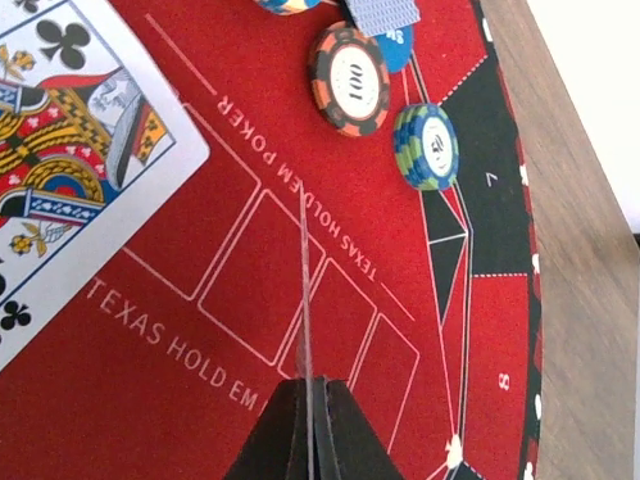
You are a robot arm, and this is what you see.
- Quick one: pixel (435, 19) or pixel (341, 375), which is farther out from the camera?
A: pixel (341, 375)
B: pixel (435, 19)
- B
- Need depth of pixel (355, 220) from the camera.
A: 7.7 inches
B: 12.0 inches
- A
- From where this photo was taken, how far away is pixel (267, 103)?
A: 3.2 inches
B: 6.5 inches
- B
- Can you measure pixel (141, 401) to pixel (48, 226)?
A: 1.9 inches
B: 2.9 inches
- A
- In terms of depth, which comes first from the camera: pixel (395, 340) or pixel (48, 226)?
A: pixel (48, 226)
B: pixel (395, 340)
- A
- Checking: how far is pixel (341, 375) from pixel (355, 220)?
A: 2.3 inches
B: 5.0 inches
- A
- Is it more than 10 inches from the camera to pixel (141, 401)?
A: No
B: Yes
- A
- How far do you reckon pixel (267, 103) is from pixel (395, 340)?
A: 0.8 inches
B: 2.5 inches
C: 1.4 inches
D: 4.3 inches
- D
